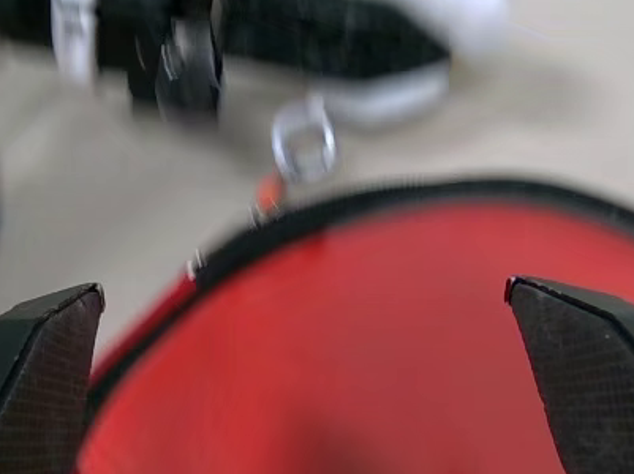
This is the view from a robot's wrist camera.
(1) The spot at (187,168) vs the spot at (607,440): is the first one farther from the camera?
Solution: yes
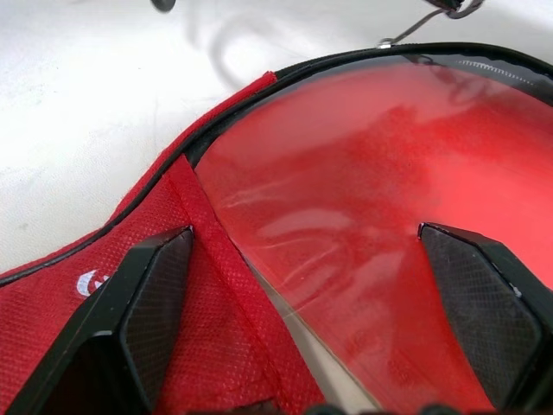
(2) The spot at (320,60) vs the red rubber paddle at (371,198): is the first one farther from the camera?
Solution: yes
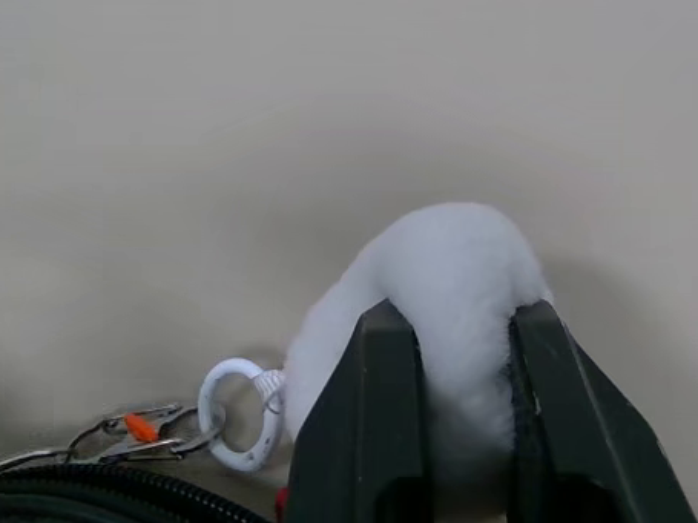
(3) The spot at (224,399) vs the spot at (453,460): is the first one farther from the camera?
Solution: yes
